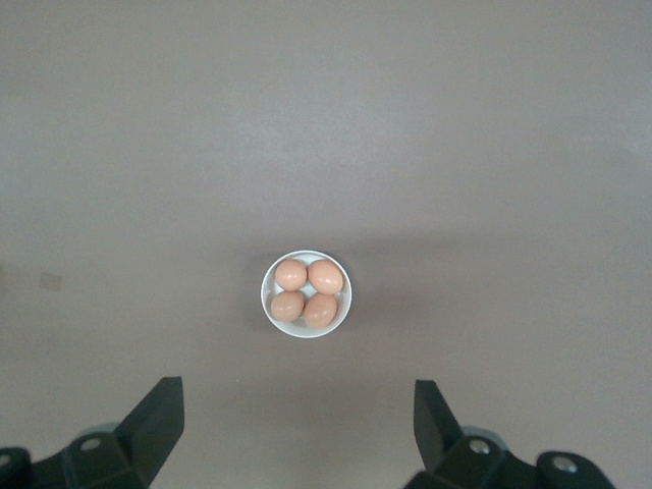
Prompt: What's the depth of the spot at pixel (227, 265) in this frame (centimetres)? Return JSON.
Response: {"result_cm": 55.9}

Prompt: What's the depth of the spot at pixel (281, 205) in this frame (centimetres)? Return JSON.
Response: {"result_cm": 54.6}

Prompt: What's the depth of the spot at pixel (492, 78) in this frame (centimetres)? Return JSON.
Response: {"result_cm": 52.2}

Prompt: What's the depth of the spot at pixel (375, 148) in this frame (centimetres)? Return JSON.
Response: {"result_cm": 53.5}

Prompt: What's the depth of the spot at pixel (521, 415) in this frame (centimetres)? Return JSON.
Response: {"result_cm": 60.0}

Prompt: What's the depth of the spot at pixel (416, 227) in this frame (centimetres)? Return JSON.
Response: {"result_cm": 55.3}

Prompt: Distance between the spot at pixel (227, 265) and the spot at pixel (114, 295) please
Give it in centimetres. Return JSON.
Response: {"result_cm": 17.2}

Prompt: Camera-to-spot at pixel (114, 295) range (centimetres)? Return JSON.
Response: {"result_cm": 56.5}

